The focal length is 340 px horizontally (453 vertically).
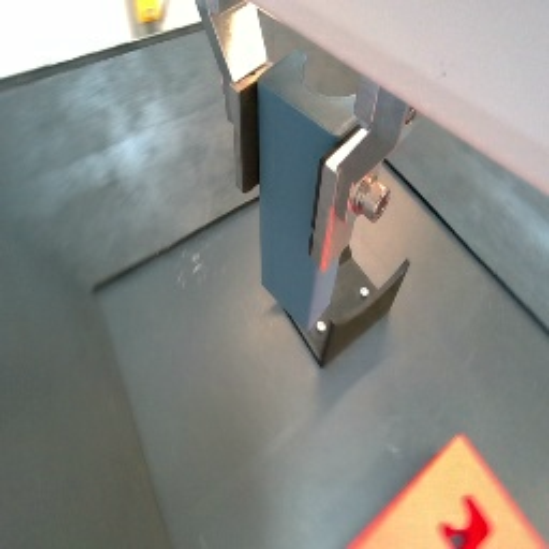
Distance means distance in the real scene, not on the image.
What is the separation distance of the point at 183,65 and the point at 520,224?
50.7 centimetres

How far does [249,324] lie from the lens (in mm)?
429

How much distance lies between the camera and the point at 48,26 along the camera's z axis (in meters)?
0.759

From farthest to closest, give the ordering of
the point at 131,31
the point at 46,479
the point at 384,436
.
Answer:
the point at 131,31 → the point at 384,436 → the point at 46,479

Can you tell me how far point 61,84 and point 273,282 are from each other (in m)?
0.390

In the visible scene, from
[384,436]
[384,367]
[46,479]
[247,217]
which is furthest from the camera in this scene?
[247,217]

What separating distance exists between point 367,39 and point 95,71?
1.512ft

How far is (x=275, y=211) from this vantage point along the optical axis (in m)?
0.157

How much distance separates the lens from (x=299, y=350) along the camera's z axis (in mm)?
415

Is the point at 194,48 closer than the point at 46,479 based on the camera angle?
No

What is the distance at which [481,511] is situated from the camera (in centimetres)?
29.3

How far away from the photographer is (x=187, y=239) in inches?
19.20

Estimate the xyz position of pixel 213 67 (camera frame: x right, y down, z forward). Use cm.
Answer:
(-8.0, -23.1, 49.0)

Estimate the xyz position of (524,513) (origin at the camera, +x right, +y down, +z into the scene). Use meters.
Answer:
(0.261, 0.181, 0.340)

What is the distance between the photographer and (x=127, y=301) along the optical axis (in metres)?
0.436

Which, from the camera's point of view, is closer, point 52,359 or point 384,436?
point 52,359

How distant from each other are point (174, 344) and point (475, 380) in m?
0.369

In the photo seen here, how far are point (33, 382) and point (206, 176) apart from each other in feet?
0.953

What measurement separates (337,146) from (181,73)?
431 mm

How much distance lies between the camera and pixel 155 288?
448 mm

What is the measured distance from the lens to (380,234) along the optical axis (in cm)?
51.6

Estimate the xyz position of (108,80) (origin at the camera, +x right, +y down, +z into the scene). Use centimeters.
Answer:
(-20.9, -19.3, 43.5)

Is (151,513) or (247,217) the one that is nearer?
(151,513)
